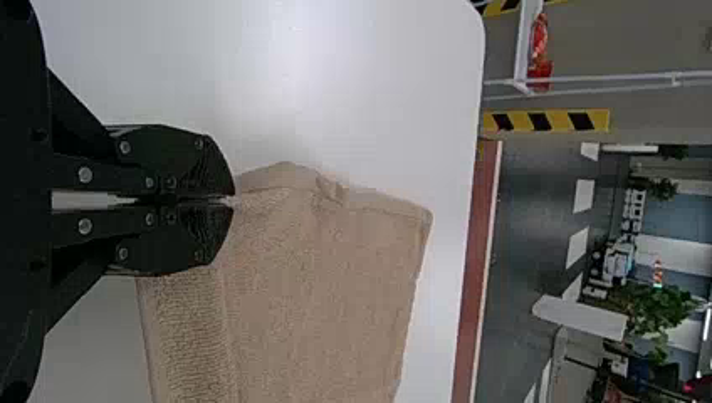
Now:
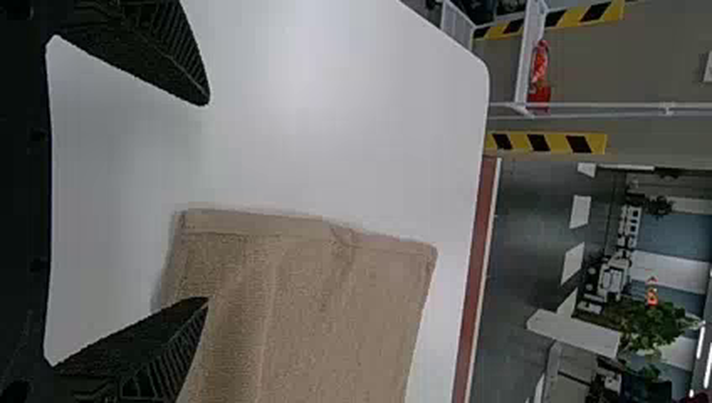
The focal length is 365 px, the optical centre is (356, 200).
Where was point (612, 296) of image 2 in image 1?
[617, 280]
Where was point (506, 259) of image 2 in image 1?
[509, 244]
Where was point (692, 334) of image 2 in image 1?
[698, 317]
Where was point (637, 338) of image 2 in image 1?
[643, 321]
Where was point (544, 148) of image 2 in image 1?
[546, 127]
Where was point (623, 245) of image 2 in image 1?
[628, 230]
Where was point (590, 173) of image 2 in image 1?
[593, 157]
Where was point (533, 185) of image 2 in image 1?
[535, 169]
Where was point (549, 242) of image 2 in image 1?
[553, 227]
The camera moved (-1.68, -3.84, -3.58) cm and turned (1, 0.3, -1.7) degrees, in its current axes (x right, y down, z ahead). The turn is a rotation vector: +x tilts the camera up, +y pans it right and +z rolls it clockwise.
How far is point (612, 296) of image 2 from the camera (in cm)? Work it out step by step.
Match in image 1: (617, 280)
Lens distortion: small
With the camera's turn undone = (617, 280) rotated by (-1, -0.3, 1.7) degrees = (613, 294)
Disparity in y = 294 − 296 = -2 px, too small to triangulate
Depth by eye ≈ 807.5 cm
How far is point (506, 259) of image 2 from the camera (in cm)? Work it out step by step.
Match in image 1: (509, 244)
Lens distortion: small
With the camera's turn undone = (509, 244) rotated by (-1, -0.3, 1.7) degrees = (506, 255)
Disparity in y = 255 − 259 = -4 px, too small to triangulate
Depth by eye ≈ 343.6 cm
